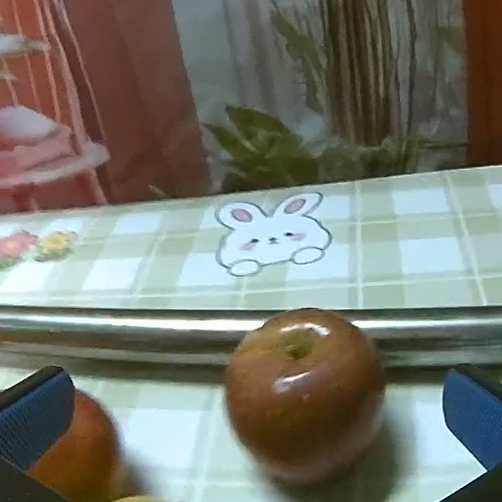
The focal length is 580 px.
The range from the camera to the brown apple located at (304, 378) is 195 mm.
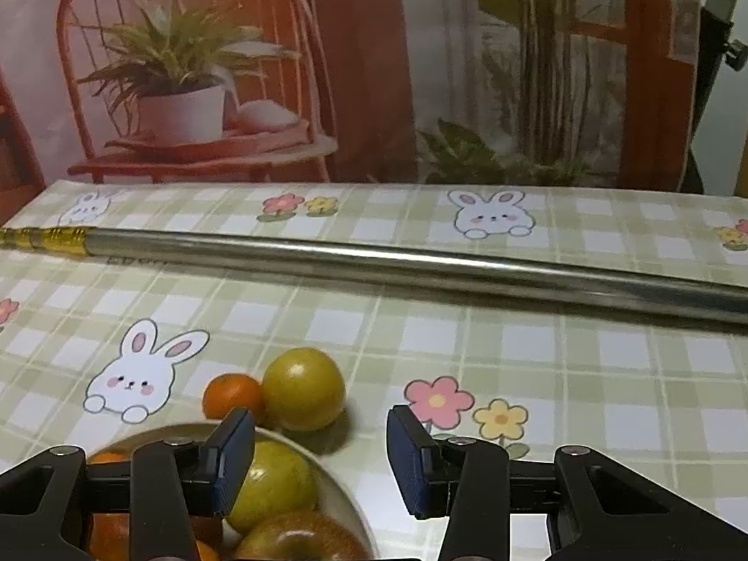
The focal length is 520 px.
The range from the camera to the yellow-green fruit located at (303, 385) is 273 mm.
